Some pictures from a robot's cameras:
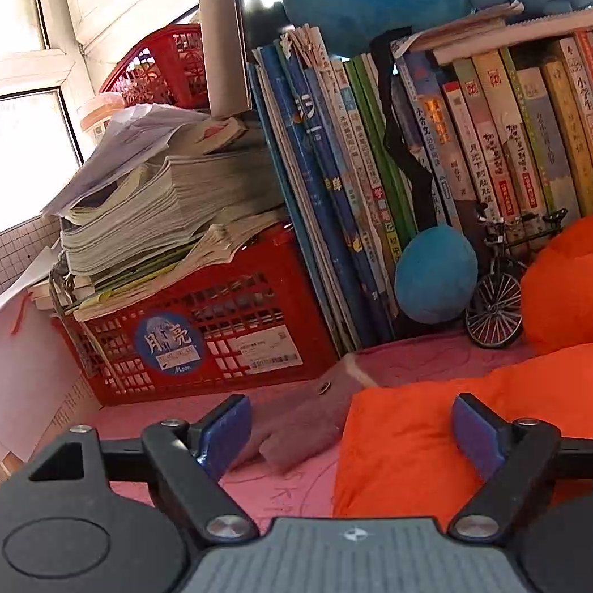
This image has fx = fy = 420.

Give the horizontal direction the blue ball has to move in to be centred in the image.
Left.
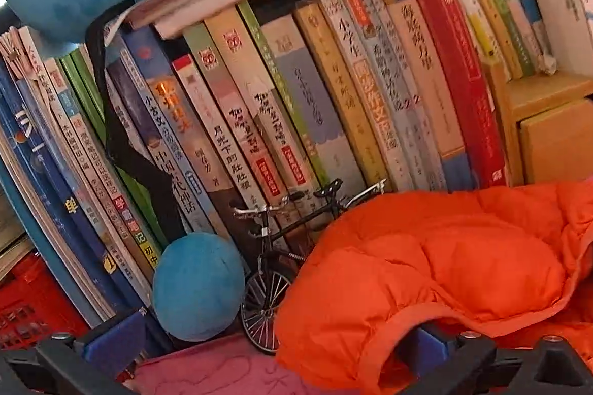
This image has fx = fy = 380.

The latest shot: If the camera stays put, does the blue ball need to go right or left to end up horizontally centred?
Right.
